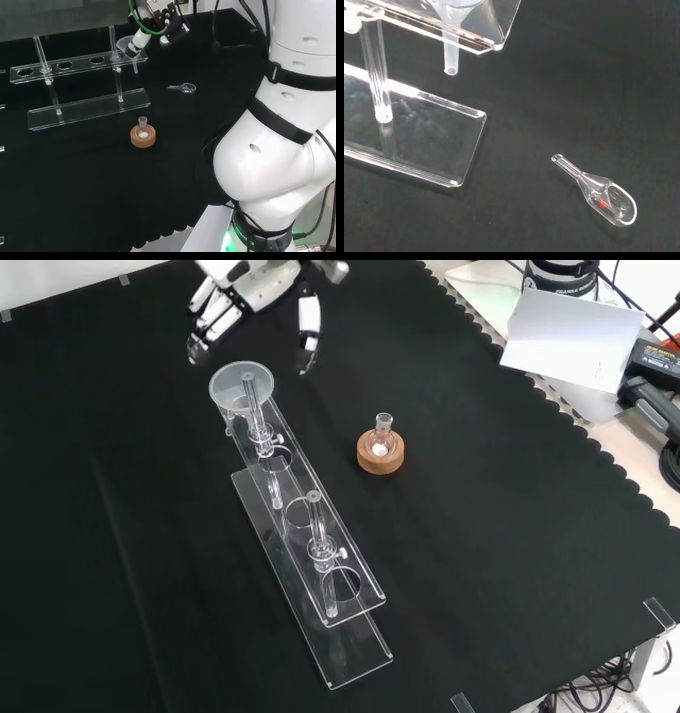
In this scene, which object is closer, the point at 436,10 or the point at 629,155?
the point at 436,10

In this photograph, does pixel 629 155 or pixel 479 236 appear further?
pixel 629 155

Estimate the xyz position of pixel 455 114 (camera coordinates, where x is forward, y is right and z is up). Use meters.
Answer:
(0.367, -0.066, 0.014)

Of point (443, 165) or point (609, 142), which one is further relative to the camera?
point (609, 142)

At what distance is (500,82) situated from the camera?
41.0cm

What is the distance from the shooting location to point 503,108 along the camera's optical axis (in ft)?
1.281

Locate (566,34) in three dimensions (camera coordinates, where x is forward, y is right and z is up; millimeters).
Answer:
(492, 82, 141)

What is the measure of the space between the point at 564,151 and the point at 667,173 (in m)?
0.135

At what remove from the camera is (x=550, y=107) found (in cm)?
41.0

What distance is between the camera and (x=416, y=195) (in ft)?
1.019

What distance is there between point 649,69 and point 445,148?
34.0 cm

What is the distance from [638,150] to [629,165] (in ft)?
0.092

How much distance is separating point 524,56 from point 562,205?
0.695 feet

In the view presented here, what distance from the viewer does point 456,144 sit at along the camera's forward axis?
13.72 inches

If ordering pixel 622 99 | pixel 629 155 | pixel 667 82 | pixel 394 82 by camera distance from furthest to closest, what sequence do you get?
1. pixel 667 82
2. pixel 622 99
3. pixel 629 155
4. pixel 394 82

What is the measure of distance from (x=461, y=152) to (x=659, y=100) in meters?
0.300

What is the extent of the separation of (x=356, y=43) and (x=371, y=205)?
20.0 centimetres

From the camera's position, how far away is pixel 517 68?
0.431 m

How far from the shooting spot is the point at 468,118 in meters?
0.370

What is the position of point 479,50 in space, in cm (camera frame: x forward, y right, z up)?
(17.9, -1.9, 4.2)

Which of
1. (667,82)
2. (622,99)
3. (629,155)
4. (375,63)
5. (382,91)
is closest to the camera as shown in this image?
(375,63)

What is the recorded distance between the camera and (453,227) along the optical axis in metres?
0.304

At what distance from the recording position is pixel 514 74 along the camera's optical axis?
1.390 feet
